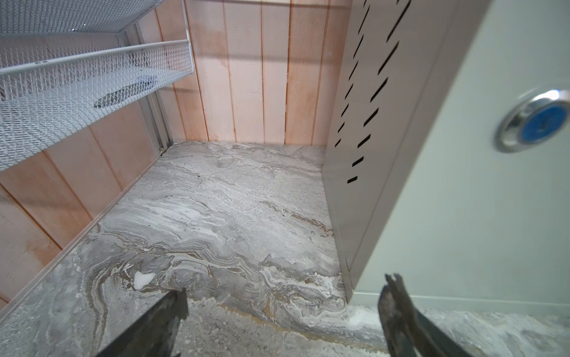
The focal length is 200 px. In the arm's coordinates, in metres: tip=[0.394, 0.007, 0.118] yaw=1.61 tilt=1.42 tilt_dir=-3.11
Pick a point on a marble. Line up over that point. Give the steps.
Marble: pixel (218, 227)
Going straight down, the gripper lands: below the picture
Offset right in the picture ≈ -0.077 m
Offset up in the picture ≈ 0.139 m
Picture right, in the arm's axes = (cos(yaw), sin(yaw)) = (cos(1.61), sin(1.61)) = (-0.039, 0.999)
Picture up, in the arm's axes = (-sin(yaw), cos(yaw)) = (-0.999, -0.039)
Move = offset right × picture right + offset up × picture up = -0.077 × (-0.039, 0.999) + 0.139 × (-0.999, -0.039) = (-0.136, -0.082) m
Target = tip + move = (0.394, 0.007) + (-0.136, -0.082) = (0.258, -0.075) m
Distance to move = √((-0.136)² + (-0.082)²) = 0.159 m
Lined up before moving (within 0.02 m)? 0.159 ≥ 0.02, so no
